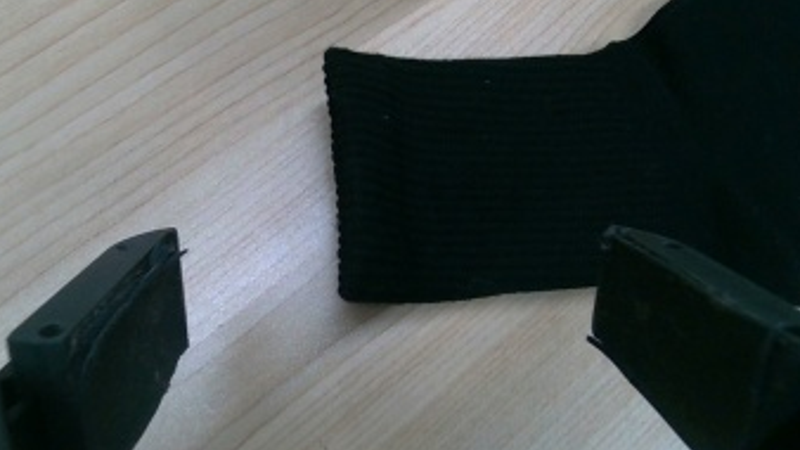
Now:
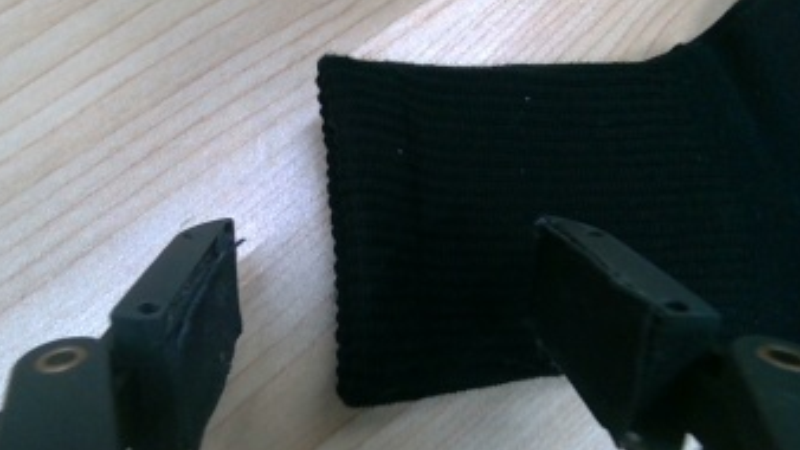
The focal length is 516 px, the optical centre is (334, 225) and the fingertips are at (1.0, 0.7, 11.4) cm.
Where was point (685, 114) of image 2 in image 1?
[617, 94]
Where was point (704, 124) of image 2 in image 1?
[633, 102]
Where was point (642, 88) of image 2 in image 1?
[583, 75]
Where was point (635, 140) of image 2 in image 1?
[577, 114]
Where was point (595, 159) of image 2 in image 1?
[545, 129]
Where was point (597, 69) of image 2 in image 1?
[546, 61]
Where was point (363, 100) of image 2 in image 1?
[360, 84]
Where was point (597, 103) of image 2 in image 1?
[546, 85]
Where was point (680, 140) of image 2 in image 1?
[614, 114]
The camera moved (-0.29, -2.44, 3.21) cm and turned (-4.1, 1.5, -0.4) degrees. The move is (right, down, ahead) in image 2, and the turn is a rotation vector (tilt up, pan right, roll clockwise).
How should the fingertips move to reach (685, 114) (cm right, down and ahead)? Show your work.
Match in image 1: (617, 94)
Lens distortion: small
Corrected for the turn = (617, 94) rotated by (4.1, -1.5, 0.4) degrees = (606, 58)
Disparity in x = 606 - 685 = -79 px
Pixels from centre = 606 - 334 = 272 px
Depth = (focal length * move right - pixels from centre * move ahead) / disparity = (516 * (-0.29) - 272 * 3.21) / (-79) = (-149.64 - 873.12) / (-79) = -1022.76 / (-79) = 12.9 cm
Right of the camera = (x - centre x) * depth / focal length = (685 - 334) * 12.9 / 516 = 8.8 cm
Down from the camera = (y - centre y) * depth / focal length = (114 - 225) * 12.9 / 516 = -2.8 cm
From the fingertips = (right, down, depth) - fingertips = (8.8, -2.8, 12.9) - (1.0, 0.7, 11.4) = (7.8, -3.5, 1.5) cm
Between the fingers? no
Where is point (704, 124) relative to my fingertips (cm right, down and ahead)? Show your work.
Match in image 1: (633, 102)
Lens distortion: small
Corrected for the turn = (633, 102) rotated by (4.1, -1.5, 0.4) degrees = (622, 66)
Disparity in x = 622 - 704 = -82 px
Pixels from centre = 622 - 334 = 288 px
Depth = (focal length * move right - pixels from centre * move ahead) / disparity = (516 * (-0.29) - 288 * 3.21) / (-82) = (-149.64 - 924.48) / (-82) = -1074.12 / (-82) = 13.1 cm
Right of the camera = (x - centre x) * depth / focal length = (704 - 334) * 13.1 / 516 = 9.4 cm
Down from the camera = (y - centre y) * depth / focal length = (124 - 225) * 13.1 / 516 = -2.6 cm
From the fingertips = (right, down, depth) - fingertips = (9.4, -2.6, 13.1) - (1.0, 0.7, 11.4) = (8.4, -3.3, 1.7) cm
Between the fingers? no
